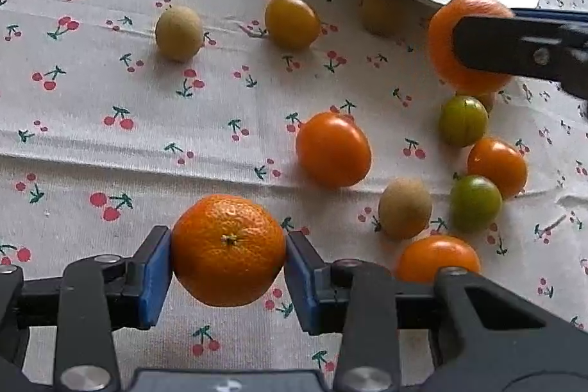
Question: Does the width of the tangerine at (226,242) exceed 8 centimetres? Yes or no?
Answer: No.

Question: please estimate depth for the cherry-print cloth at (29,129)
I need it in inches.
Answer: 8.0 inches.

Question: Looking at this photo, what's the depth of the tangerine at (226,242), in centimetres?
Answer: 13.5 centimetres.

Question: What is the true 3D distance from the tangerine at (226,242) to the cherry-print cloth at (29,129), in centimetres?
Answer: 11.6 centimetres.

